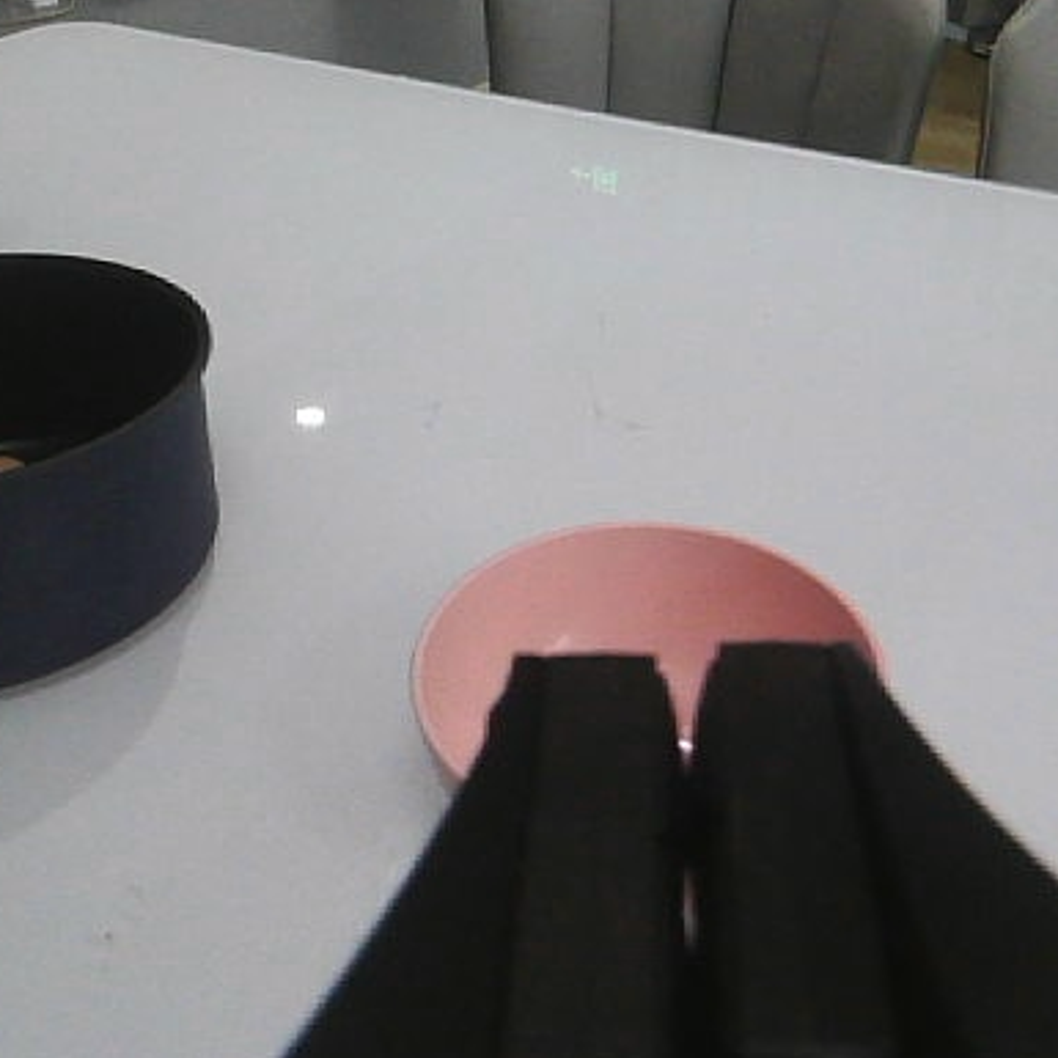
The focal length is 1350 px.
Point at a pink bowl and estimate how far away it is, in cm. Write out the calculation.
Pixel: (633, 611)
Endpoints: (413, 670), (845, 601)
Apparent size = √((845 - 413)² + (670 - 601)²) = 437 px
Physical size ≈ 13.1 cm
Depth = focal length × physical size / apparent size = 1350 × 13.1 / 437 = 40.5 cm
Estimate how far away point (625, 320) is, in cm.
69.8
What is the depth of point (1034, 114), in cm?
118.3
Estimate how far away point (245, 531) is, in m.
0.53
